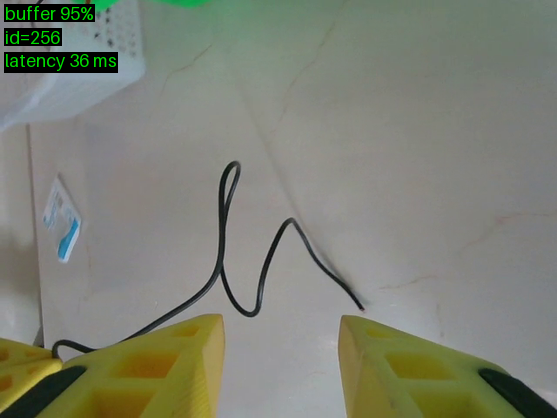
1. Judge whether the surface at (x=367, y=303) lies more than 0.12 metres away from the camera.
yes
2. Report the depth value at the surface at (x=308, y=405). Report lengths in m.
about 0.266 metres
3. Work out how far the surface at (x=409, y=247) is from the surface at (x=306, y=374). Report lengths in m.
about 0.131 metres
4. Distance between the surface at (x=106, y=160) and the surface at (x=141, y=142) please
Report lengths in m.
about 0.083 metres
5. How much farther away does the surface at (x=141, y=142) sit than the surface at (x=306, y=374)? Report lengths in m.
about 0.122 metres
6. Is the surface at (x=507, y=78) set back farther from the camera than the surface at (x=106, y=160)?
no
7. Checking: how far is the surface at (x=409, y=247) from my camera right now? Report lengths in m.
about 0.214 metres
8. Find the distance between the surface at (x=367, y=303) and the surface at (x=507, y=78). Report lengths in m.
about 0.156 metres
